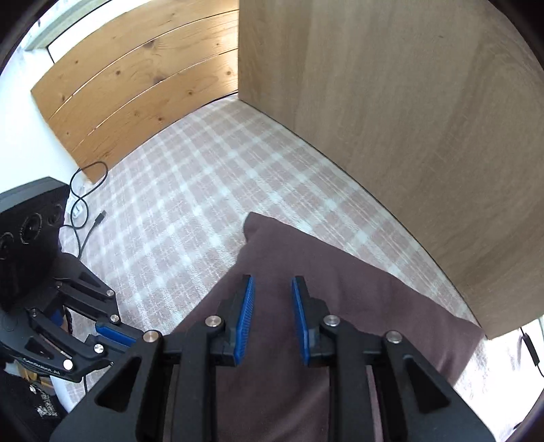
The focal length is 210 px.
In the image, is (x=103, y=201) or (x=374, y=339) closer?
(x=374, y=339)

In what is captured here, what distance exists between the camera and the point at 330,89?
0.623 feet

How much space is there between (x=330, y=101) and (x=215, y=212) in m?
0.181

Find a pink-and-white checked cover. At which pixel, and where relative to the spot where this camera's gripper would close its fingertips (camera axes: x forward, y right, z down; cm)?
(204, 204), offset (10.3, -8.0, -6.1)

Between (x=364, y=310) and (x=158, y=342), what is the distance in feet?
0.505

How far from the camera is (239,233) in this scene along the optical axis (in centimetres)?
21.3

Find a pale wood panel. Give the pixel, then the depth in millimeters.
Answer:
[408, 136], 149 millimeters

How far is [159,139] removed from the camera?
0.297 m

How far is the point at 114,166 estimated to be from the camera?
0.934ft

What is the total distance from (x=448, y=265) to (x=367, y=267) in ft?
0.348

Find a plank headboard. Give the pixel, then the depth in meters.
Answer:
(143, 85), 0.248 meters

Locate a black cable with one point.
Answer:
(88,190)

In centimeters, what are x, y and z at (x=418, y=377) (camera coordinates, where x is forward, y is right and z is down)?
(4.4, 4.9, 5.2)

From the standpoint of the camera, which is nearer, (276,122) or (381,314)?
(381,314)

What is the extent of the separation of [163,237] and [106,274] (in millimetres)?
101

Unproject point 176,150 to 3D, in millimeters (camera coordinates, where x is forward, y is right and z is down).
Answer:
(279, -147, -114)

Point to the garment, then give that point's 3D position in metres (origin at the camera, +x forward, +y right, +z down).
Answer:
(357, 306), at (0.157, 0.070, 0.067)

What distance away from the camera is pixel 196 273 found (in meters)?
0.198

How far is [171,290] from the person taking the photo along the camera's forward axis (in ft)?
0.626

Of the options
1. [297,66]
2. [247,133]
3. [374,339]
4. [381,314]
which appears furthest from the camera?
[247,133]

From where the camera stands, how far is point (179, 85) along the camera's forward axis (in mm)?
293

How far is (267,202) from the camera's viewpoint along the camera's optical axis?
226mm
